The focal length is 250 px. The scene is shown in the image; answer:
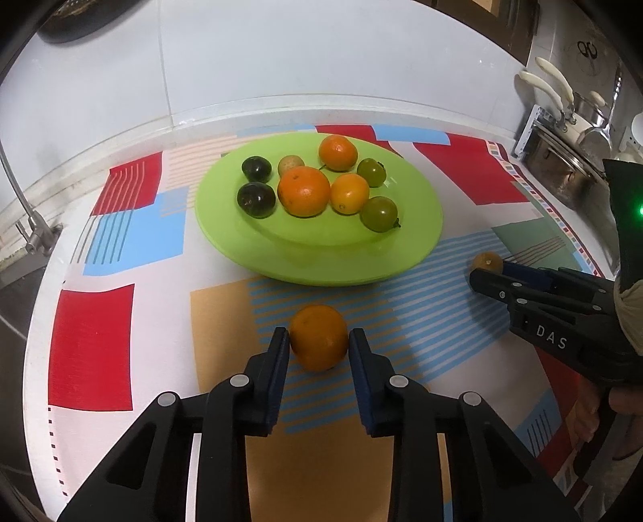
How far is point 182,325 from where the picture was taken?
137 mm

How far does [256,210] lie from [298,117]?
189 millimetres

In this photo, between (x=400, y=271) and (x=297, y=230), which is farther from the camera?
(x=297, y=230)

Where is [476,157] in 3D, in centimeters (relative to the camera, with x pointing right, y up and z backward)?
(27.9, 20.4, -33.7)

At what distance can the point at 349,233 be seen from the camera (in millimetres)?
187

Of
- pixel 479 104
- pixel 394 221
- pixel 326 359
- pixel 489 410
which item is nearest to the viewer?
pixel 489 410

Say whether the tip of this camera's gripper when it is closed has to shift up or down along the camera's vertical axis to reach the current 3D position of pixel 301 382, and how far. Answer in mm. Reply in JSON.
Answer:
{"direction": "down", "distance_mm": 25}

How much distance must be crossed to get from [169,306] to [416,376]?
164 mm

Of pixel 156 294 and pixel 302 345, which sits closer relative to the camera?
pixel 302 345

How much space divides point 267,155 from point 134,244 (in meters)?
0.161

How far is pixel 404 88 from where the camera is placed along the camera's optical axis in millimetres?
287

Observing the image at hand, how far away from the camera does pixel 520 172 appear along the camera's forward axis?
361 millimetres

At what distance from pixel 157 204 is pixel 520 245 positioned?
39.9 cm

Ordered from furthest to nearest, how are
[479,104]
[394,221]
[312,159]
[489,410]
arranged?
[479,104]
[312,159]
[394,221]
[489,410]

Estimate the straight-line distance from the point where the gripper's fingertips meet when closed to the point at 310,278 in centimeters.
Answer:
3.4

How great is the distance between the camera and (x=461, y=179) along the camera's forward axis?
0.919 ft

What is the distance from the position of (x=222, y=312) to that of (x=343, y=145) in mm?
186

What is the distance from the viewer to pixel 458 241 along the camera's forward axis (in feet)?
0.663

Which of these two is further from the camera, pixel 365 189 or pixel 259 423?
pixel 365 189

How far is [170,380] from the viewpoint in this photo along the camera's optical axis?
4.55 inches

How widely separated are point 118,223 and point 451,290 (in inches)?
12.10

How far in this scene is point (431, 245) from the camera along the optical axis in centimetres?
16.8

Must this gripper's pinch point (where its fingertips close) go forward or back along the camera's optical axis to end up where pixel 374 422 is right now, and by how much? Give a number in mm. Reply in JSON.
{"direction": "back", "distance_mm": 67}

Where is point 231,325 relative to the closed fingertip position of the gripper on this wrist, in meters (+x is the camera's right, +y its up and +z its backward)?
(-0.053, 0.002, -0.011)

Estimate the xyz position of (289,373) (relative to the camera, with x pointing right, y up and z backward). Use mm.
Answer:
(-16, -55, -127)

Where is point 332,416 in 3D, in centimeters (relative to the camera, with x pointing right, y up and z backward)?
(0.7, -7.6, -11.4)

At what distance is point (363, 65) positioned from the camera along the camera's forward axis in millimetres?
247
